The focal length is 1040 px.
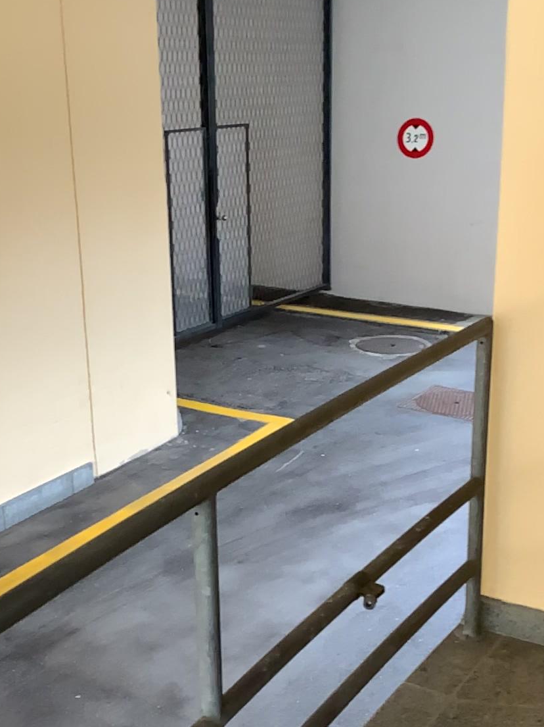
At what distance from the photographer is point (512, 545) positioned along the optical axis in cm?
302

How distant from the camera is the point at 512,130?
9.01 feet

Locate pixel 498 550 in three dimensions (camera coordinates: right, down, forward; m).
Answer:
(0.65, 0.54, 3.04)

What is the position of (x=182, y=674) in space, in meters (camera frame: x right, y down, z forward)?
(-0.39, 1.35, 4.50)

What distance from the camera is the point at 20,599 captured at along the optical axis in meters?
1.33

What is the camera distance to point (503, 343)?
2.88 m

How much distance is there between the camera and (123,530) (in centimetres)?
162

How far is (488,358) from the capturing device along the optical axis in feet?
9.51

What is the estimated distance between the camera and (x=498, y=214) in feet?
9.20

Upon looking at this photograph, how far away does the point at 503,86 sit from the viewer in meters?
2.73

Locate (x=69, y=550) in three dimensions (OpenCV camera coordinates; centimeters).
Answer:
(-29, 27, 147)

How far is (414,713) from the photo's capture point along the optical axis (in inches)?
106
